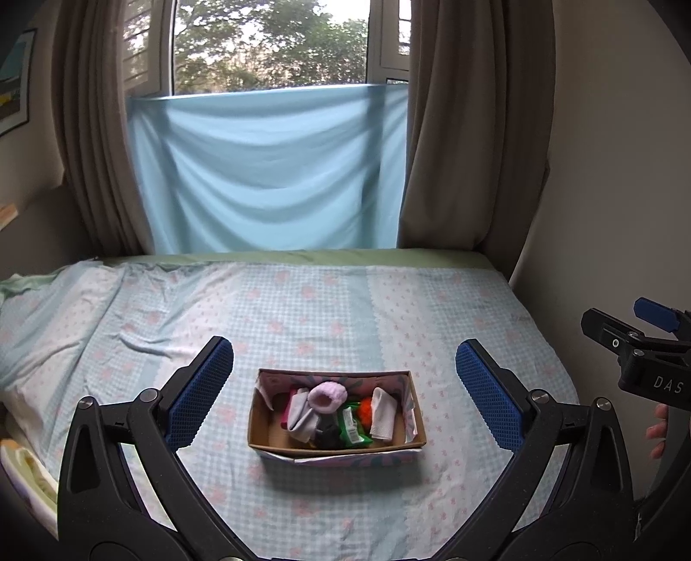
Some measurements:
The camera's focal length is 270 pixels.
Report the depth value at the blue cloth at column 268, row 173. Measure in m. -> about 1.036m
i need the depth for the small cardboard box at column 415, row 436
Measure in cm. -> about 41.7cm
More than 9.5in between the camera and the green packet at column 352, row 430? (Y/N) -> Y
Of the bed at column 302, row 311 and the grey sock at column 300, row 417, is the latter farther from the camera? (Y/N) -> N
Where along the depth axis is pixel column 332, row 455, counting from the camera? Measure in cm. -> about 36.9cm
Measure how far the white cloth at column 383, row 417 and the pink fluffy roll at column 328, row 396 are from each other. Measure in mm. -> about 120mm
